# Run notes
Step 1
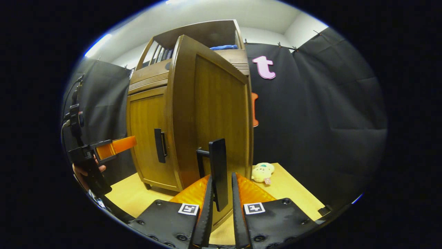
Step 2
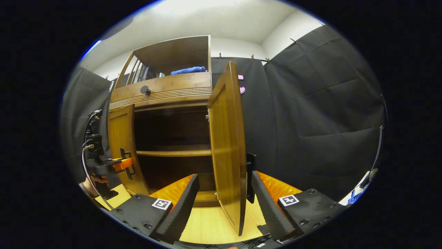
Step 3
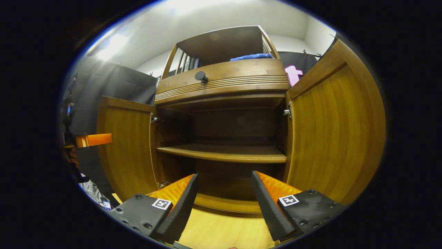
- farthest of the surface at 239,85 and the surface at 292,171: surface at 239,85
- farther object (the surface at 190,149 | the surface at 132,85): surface at 132,85
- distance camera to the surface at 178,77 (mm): 424
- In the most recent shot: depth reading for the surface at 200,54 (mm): 698
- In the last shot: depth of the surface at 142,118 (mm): 409
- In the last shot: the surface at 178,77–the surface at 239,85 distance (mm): 284
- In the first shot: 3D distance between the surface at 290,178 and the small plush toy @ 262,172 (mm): 213
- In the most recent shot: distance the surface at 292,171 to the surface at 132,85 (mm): 1575
